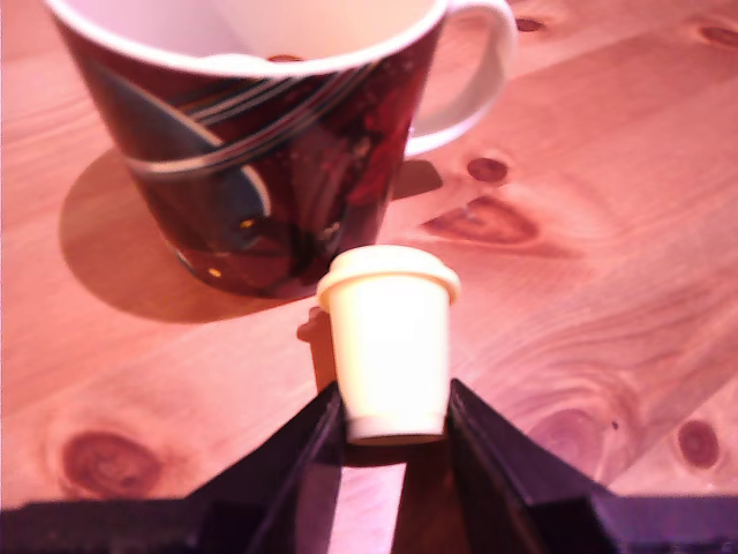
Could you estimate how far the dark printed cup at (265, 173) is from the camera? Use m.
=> 0.105 m
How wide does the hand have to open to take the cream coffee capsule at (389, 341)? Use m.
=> 0.028 m
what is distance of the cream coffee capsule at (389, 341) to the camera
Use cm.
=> 11.7 cm
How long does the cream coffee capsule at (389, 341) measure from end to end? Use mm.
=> 44 mm
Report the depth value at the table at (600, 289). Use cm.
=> 16.6 cm
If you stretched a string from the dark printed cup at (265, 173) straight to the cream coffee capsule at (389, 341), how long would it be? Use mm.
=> 45 mm
